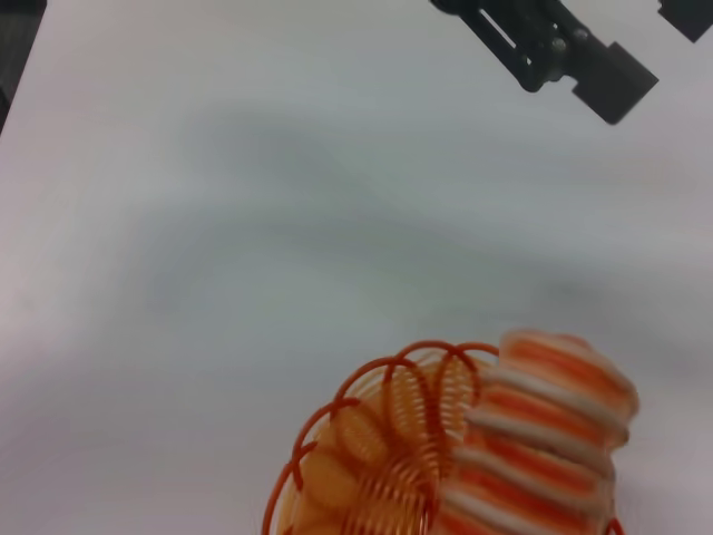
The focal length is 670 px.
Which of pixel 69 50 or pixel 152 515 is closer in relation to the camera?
pixel 152 515

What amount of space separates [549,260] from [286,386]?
158mm

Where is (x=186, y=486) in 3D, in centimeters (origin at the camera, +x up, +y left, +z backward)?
(-9.7, 7.9, -30.4)

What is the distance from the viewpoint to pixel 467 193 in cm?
39.3

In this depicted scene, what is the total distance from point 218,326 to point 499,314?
0.476ft

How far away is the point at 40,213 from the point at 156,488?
0.573 ft

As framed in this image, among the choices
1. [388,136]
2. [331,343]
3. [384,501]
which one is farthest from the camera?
[388,136]

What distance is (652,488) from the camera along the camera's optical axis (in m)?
0.306

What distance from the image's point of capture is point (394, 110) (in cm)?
42.8

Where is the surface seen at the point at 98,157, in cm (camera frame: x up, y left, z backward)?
(6.6, 15.7, -40.3)

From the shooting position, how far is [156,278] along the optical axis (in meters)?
0.361

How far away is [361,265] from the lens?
36.6 cm

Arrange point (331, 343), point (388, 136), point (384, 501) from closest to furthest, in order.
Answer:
point (384, 501)
point (331, 343)
point (388, 136)

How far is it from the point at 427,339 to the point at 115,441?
15.6cm

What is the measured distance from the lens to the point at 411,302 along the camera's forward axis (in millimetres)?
354

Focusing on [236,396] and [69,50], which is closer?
[236,396]

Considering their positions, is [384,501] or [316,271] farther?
[316,271]

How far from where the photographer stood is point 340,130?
418 mm

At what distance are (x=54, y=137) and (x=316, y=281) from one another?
0.190 meters

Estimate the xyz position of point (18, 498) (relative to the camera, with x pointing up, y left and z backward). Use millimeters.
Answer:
(-101, 152, -300)

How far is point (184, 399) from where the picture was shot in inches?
12.79

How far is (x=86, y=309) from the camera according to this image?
0.350 metres

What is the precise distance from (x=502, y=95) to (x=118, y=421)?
299 mm
